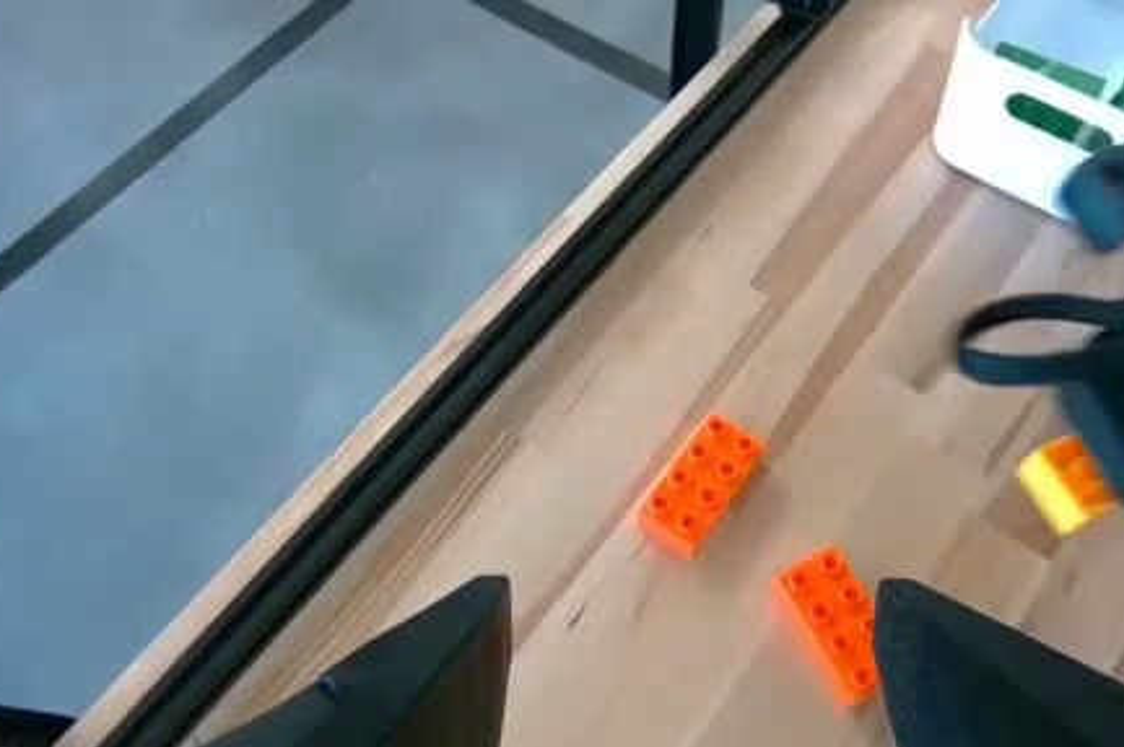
What's the overall length of the red-orange block at pixel column 696, row 488? (Unit: cm)
=> 6.7
Can I get the width of the red-orange block at pixel column 696, row 488? (Unit: cm)
=> 3.4
